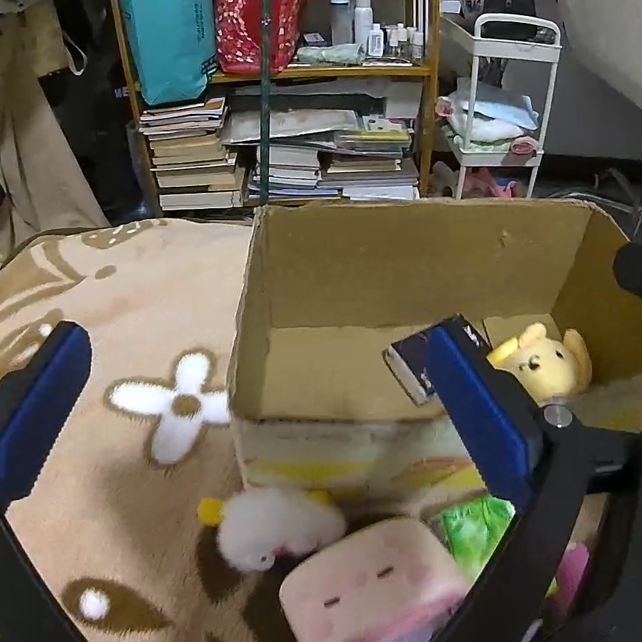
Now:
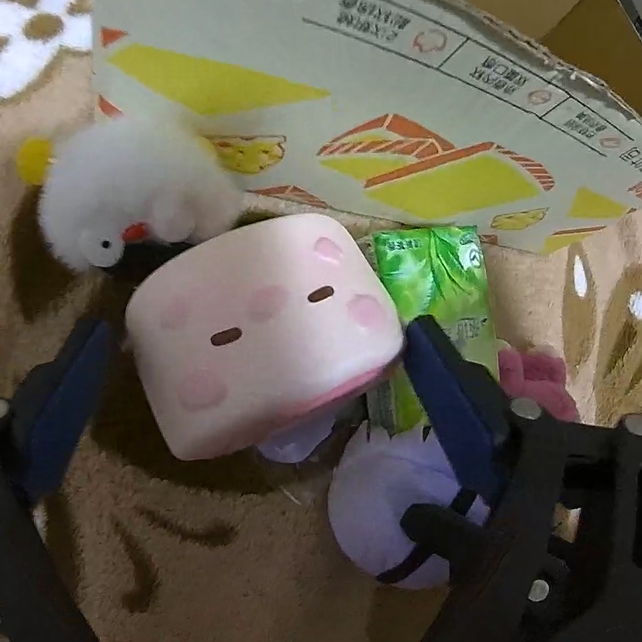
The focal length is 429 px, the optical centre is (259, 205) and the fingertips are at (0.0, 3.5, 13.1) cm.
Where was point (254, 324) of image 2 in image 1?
[349, 592]
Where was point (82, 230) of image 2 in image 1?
[248, 554]
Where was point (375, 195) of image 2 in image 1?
[441, 486]
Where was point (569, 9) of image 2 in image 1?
[573, 259]
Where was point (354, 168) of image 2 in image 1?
[417, 481]
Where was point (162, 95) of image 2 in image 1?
[285, 476]
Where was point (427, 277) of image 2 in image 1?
[482, 530]
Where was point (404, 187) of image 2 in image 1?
[460, 477]
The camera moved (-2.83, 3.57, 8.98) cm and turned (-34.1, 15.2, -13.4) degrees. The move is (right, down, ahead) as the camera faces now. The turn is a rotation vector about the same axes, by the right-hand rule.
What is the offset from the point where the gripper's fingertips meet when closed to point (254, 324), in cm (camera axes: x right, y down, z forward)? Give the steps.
Same point in image 1: (349, 592)
Lens distortion: too large to triangulate
Depth by eye ≈ 9.9 cm
Right of the camera = (x − centre x) × depth ÷ focal length = (254 − 259) × 9.9 ÷ 429 = -0.1 cm
Down from the camera = (y − centre y) × depth ÷ focal length = (324 − 205) × 9.9 ÷ 429 = 2.7 cm
From the fingertips = (right, down, depth) − fingertips = (-0.1, 2.7, 9.9) − (0.0, 3.5, 13.1) = (-0.1, -0.8, -3.2) cm
Would closing now pinch that exact spot? maybe
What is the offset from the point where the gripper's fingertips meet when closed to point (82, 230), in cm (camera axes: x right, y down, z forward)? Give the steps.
Same point in image 1: (248, 554)
Lens distortion: too large to triangulate
Depth by eye ≈ 11.5 cm
Right of the camera ≈ -5.0 cm
Down from the camera ≈ 0.7 cm
From the fingertips = (right, down, depth) − fingertips = (-5.0, 0.7, 11.5) − (0.0, 3.5, 13.1) = (-5.0, -2.8, -1.6) cm
Would closing now pinch that exact spot? no
